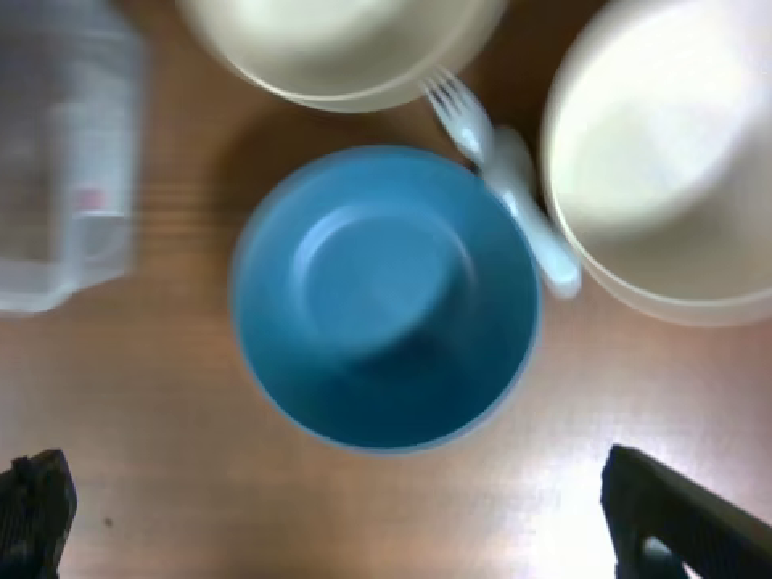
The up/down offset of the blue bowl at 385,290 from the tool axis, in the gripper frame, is 7.8 cm down.
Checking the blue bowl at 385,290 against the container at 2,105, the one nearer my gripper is the blue bowl.
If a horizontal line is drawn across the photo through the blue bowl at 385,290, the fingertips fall below it.
